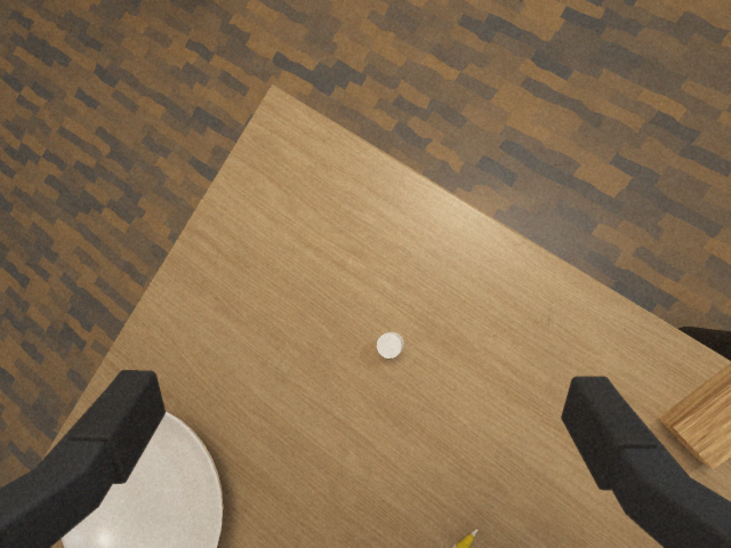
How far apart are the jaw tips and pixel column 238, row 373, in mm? 370 millimetres
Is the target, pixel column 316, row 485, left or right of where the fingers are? left
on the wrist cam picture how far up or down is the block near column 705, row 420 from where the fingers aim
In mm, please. down: 167 millimetres
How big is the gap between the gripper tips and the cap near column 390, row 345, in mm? 288 millimetres
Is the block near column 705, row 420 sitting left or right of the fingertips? right
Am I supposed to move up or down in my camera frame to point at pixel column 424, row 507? down
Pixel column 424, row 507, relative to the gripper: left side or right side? right
